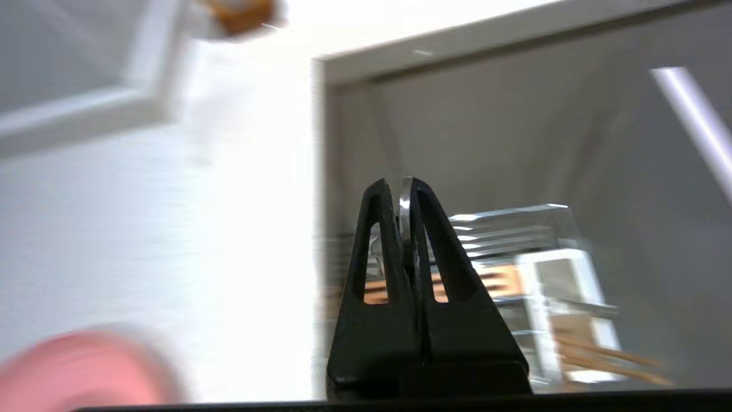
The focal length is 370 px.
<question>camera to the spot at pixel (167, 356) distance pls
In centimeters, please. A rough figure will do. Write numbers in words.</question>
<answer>Twenty-six centimetres</answer>
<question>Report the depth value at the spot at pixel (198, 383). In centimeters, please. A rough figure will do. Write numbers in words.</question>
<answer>Twenty-four centimetres</answer>
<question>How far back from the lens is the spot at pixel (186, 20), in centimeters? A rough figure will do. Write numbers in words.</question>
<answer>Forty-one centimetres</answer>
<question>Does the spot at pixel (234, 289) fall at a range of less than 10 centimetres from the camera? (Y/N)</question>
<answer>N</answer>
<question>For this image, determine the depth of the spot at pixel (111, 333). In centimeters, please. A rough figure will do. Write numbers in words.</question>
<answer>Twenty-eight centimetres</answer>
